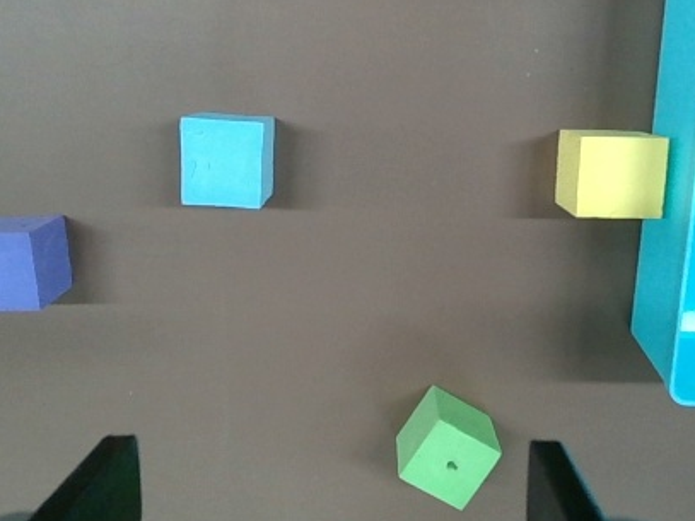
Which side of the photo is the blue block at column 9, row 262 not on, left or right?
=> right
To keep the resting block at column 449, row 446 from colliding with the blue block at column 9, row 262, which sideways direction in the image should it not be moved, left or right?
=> left
